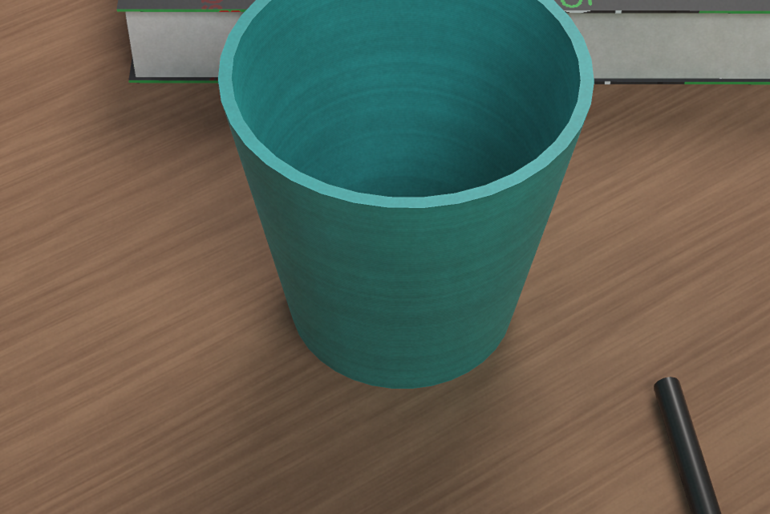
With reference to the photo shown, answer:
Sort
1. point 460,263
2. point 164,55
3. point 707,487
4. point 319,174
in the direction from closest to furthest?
point 460,263 → point 707,487 → point 319,174 → point 164,55

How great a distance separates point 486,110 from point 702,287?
0.251ft

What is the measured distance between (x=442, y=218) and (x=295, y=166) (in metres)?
0.08

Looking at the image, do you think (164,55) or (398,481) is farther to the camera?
(164,55)

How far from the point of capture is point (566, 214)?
16.88 inches

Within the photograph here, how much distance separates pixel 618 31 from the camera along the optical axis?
44.9cm

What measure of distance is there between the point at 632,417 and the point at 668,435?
0.01m

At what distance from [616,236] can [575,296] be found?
0.081 feet

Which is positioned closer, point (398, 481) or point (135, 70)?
point (398, 481)

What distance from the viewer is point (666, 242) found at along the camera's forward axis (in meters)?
0.42

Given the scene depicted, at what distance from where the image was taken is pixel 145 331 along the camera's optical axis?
40.2cm

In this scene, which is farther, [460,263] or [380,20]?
[380,20]

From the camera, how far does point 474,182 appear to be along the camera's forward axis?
408mm

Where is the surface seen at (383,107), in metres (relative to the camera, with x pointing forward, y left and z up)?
(0.400, 0.000, 0.038)

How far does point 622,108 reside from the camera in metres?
0.46

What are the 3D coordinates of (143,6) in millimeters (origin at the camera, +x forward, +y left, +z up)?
(441, 69, 71)

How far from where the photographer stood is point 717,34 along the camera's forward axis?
44.9 centimetres

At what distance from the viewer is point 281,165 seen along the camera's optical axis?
1.076ft

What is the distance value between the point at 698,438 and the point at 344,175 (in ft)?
0.37

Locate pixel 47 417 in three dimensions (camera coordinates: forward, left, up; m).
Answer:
(0.385, 0.083, -0.040)

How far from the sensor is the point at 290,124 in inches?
15.17

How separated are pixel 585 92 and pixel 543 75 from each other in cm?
2.9

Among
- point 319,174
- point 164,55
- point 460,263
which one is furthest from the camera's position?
point 164,55
